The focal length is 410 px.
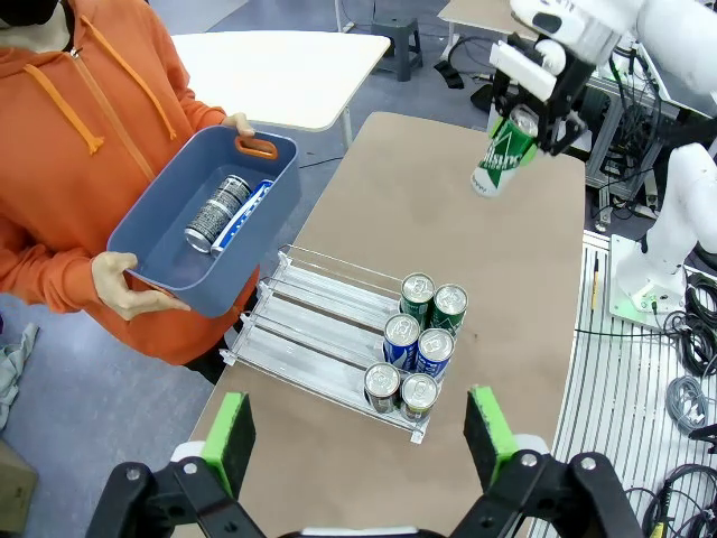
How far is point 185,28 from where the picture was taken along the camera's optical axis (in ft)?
11.12

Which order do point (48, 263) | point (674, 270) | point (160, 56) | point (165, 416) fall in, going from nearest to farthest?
point (48, 263) < point (160, 56) < point (674, 270) < point (165, 416)

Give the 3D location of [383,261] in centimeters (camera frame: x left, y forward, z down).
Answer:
(-4.6, 80.3, -1.9)

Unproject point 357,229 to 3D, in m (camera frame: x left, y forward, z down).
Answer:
(0.005, 0.850, -0.089)

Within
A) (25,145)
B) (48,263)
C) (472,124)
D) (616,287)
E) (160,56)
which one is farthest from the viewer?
(472,124)

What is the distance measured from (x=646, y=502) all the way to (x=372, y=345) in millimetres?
702

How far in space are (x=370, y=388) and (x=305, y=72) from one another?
3.580 ft

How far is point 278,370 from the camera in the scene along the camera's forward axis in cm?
69.1

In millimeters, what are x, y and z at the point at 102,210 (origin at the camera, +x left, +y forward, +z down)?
(375, 498, -89)

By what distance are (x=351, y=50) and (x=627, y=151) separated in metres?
1.59

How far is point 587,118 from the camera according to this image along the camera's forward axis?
6.394 feet

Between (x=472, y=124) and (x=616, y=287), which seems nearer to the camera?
(x=616, y=287)

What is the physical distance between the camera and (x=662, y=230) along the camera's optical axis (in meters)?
0.66

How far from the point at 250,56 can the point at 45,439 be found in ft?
6.66

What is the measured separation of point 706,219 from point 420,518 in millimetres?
685

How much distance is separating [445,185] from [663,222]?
19.70 inches

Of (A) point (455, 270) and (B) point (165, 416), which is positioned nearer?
(A) point (455, 270)

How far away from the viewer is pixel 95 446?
1.44m

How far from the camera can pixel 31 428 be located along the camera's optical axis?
4.805ft

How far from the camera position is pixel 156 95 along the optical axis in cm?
52.7

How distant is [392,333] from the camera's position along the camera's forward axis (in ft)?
1.87

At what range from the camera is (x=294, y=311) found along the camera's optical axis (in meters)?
0.75

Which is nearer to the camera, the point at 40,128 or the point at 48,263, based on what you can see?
the point at 40,128
